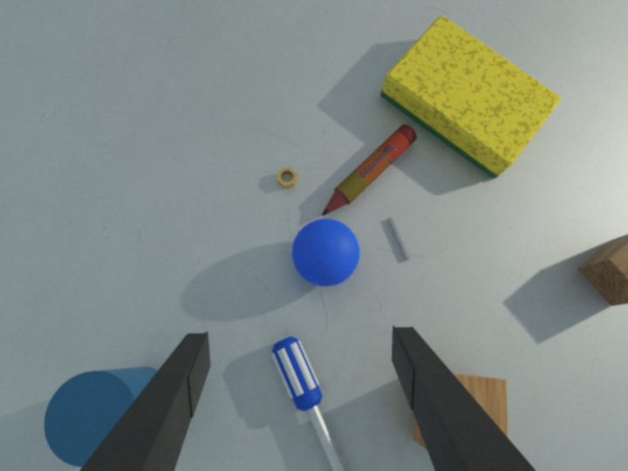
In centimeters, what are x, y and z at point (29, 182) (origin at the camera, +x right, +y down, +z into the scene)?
(-19.6, -3.6, 31.5)

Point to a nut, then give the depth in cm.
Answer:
(287, 172), 32.0 cm

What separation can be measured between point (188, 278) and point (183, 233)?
0.03m

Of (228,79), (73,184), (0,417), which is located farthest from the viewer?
(228,79)

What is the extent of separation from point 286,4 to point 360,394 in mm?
295

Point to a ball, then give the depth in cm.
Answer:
(325, 252), 26.7 cm

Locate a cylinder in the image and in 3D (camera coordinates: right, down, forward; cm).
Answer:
(91, 410), at (-10.4, 8.2, 21.3)

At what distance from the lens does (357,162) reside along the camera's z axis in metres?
0.33

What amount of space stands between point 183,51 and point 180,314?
197mm

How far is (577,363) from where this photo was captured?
29.8 cm

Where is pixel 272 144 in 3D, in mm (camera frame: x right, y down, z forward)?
(-30, -66, 329)

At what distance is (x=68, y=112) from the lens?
0.33 m

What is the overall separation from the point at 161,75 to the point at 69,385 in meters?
0.23

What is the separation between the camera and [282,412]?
0.930 ft

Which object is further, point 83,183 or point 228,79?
point 228,79

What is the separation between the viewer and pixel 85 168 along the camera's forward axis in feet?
1.05

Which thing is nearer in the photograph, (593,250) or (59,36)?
(593,250)

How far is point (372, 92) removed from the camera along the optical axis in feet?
1.12

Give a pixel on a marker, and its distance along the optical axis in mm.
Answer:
(371,168), 311 mm

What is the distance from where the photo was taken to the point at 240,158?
32.5 centimetres

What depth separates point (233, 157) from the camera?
0.33m

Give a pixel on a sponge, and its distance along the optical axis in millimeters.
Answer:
(468, 96), 315 millimeters

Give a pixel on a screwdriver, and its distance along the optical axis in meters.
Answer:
[304, 392], 0.270 meters
